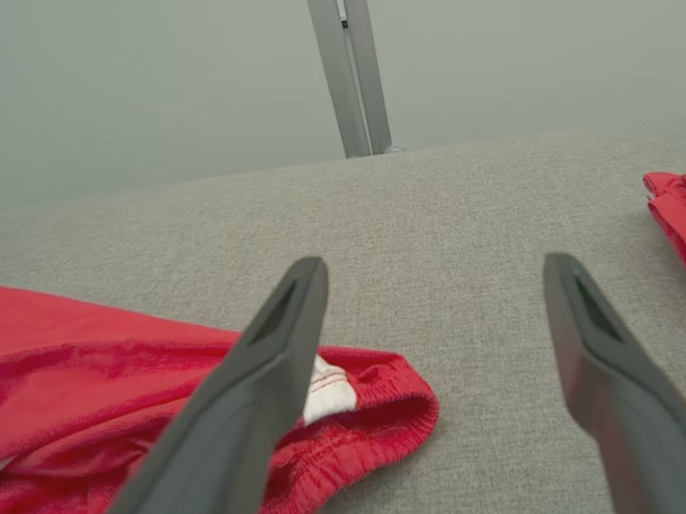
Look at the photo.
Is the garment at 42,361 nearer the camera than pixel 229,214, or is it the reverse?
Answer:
The garment at 42,361
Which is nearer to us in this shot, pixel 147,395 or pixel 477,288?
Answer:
Pixel 147,395
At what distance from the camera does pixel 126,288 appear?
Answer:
0.359 metres
